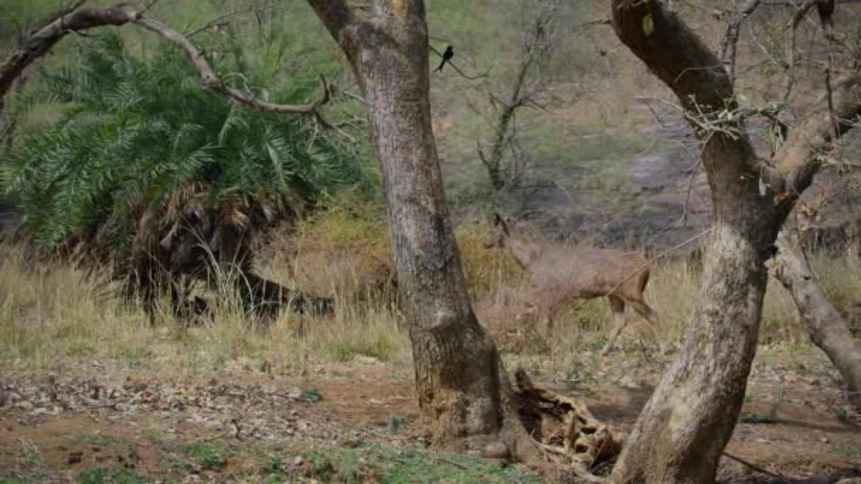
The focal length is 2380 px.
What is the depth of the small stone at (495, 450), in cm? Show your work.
Opposite edges: (481, 450), (508, 451)
Actual size ≈ 15.1 cm
Size in the image = √((508 − 481)² + (451 − 450)²) = 27 px
Distance from the camera = focal length × actual size ÷ size in the image = 2380 × 15.1 ÷ 27 = 1331.0 cm
